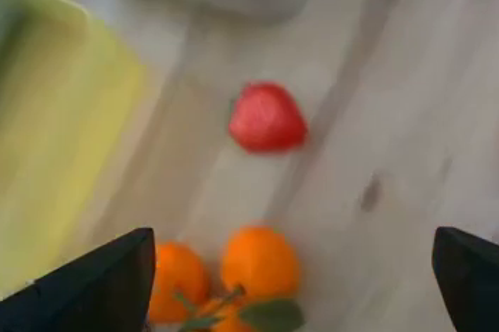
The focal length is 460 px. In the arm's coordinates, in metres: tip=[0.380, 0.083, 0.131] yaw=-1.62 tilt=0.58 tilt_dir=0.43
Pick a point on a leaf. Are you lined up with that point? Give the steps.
Leaf: pixel (274, 317)
Spot straight below the gripper: (353, 239)
Error right in the picture ~ -0.038 m
Error up in the picture ~ -0.037 m
Picture right, in the arm's axes = (cos(yaw), sin(yaw)) = (cos(-1.62), sin(-1.62)) = (-0.049, -0.999)
Picture up, in the arm's axes = (-sin(yaw), cos(yaw)) = (0.999, -0.049)
Move = error right * picture right + error up * picture up = -0.038 * (-0.049, -0.999) + (-0.037) * (0.999, -0.049) = (-0.035, 0.040) m
New position = tip + move = (0.380, 0.083) + (-0.035, 0.040) = (0.345, 0.123) m
Length of the move = sqrt((-0.035)**2 + 0.040**2) = 0.053 m
Lined up (within 0.02 m)? 0.053 >= 0.02, so no
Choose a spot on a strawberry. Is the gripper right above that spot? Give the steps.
Strawberry: pixel (265, 118)
Spot straight below the gripper: (353, 239)
Error right in the picture ~ -0.043 m
Error up in the picture ~ 0.066 m
Picture right, in the arm's axes = (cos(yaw), sin(yaw)) = (cos(-1.62), sin(-1.62)) = (-0.049, -0.999)
Picture up, in the arm's axes = (-sin(yaw), cos(yaw)) = (0.999, -0.049)
Move = error right * picture right + error up * picture up = -0.043 * (-0.049, -0.999) + 0.066 * (0.999, -0.049) = (0.068, 0.040) m
New position = tip + move = (0.380, 0.083) + (0.068, 0.040) = (0.448, 0.123) m
Length of the move = sqrt(0.068**2 + 0.040**2) = 0.079 m
Lined up (within 0.02 m)? 0.079 >= 0.02, so no
